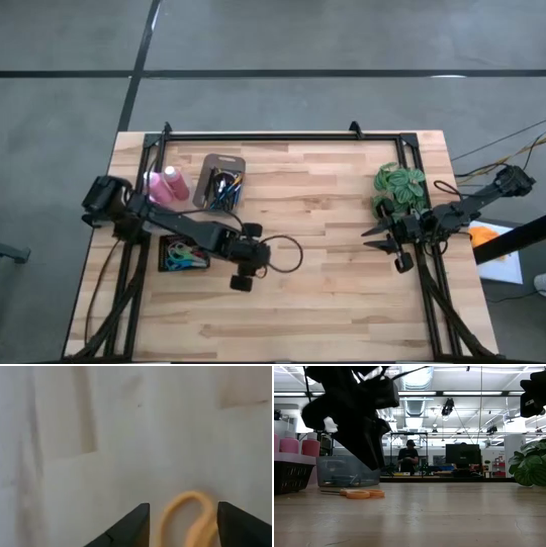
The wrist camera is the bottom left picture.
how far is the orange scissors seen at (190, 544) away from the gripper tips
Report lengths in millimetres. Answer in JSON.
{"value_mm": 44}
